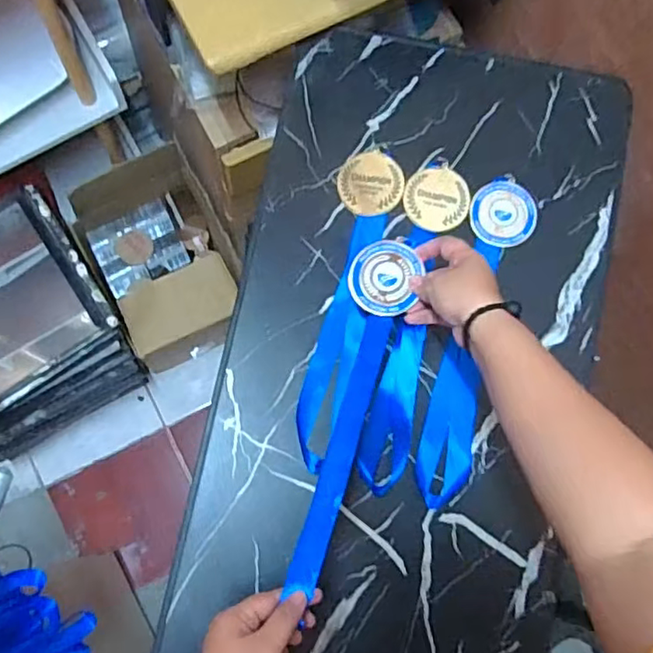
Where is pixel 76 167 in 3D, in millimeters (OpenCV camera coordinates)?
(-559, -348, 1360)

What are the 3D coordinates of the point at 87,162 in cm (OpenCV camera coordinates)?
(-53.7, -36.1, 136.9)

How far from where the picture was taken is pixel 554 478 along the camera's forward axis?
0.43m

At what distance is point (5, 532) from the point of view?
4.061 feet

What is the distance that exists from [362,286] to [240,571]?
32.3 centimetres

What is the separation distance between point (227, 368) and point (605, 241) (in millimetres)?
452

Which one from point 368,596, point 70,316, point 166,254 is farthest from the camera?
point 70,316

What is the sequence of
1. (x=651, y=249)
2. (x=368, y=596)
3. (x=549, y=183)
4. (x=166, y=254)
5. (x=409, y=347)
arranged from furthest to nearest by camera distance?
(x=166, y=254) → (x=651, y=249) → (x=549, y=183) → (x=409, y=347) → (x=368, y=596)

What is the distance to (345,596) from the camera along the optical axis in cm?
61.5

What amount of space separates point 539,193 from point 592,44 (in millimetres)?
229

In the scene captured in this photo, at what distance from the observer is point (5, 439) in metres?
1.12

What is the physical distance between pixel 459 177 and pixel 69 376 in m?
0.76

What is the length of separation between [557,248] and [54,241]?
0.86m

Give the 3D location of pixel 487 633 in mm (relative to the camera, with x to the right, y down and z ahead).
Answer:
(168, 322, 617)

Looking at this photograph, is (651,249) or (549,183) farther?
(651,249)

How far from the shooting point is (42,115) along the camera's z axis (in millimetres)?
1224

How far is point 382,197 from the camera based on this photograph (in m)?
0.72

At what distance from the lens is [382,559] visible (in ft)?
2.05

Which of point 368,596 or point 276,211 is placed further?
point 276,211

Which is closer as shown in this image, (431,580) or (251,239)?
(431,580)

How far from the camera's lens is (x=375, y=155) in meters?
0.74

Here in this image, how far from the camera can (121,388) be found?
123.3 centimetres

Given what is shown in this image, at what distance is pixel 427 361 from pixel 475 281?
0.14 m
